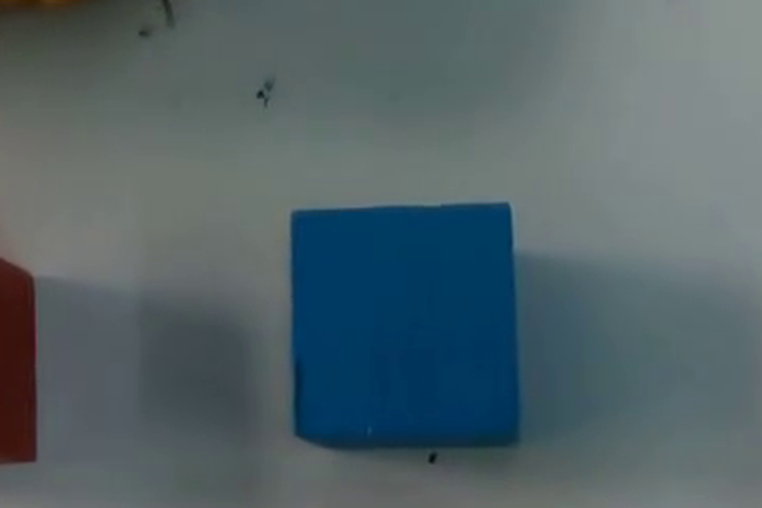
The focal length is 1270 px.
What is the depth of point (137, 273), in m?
0.338
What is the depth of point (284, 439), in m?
0.328
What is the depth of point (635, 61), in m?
0.334
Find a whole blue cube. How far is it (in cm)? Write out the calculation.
Pixel: (404, 290)
Edges: (400, 206), (408, 443)
Size in pixels = √((408 - 400)² + (443 - 206)²) = 237 px
True size ≈ 5.3 cm
Distance from the camera = focal length × true size / size in pixels = 1270 × 5.3 / 237 = 28.4 cm
